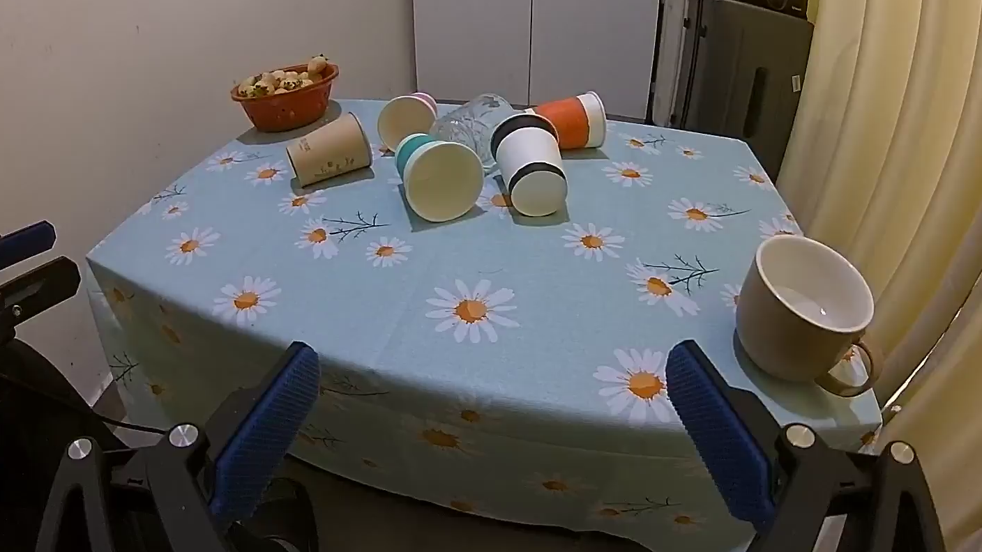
**Question:** If this camera image were flipped horizontally twice, which side of the tan cup at (780, 336) would the black-banded white paper cup at (524, 141) be on: left or right?
**Answer:** left

**Question:** Taking horizontal pixel position as a number rising toward the right, does the tan cup at (780, 336) score lower than the black-banded white paper cup at (524, 141)?
**Answer:** no

**Question:** In a depth map coloured red for near and blue for far, would the tan cup at (780, 336) be redder than the teal-sleeved paper cup at (443, 173)?
**Answer:** yes

**Question:** Suppose the image is a map with north at the bottom. Is the tan cup at (780, 336) north of the black-banded white paper cup at (524, 141)?
**Answer:** yes

**Question:** Suppose the picture is drawn on a screen starting at its bottom row. Which shows up first, the tan cup at (780, 336) or the black-banded white paper cup at (524, 141)?
**Answer:** the tan cup

